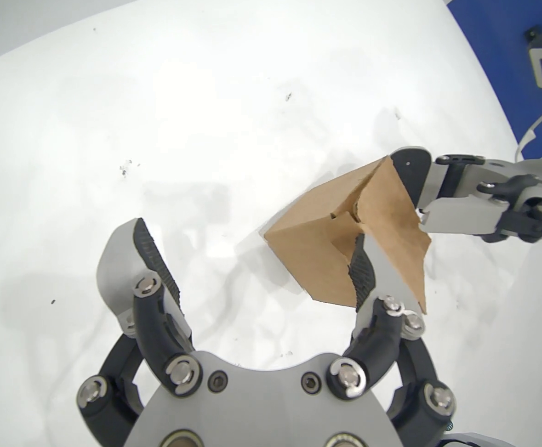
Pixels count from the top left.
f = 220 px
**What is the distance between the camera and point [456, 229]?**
roughly 15.3 cm

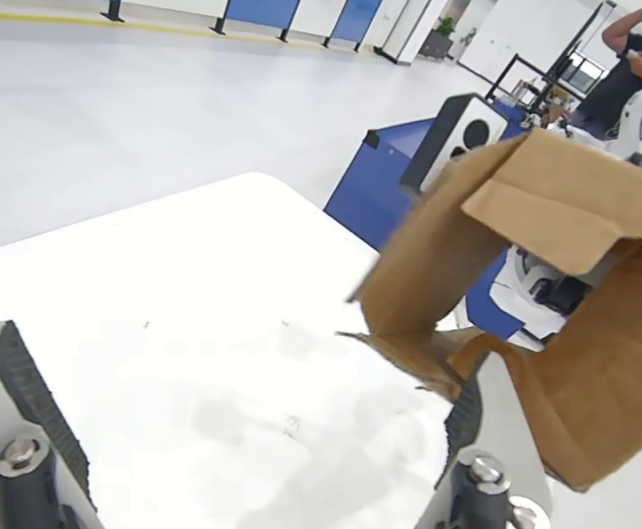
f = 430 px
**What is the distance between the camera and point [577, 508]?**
roughly 169.4 cm

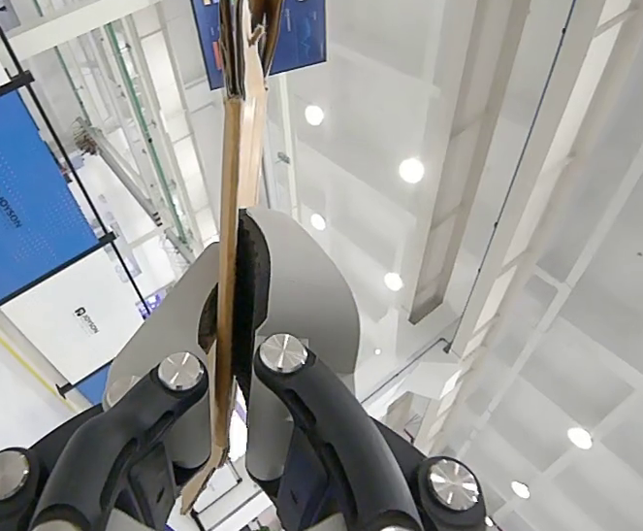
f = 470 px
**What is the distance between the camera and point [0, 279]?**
roughly 315.0 cm

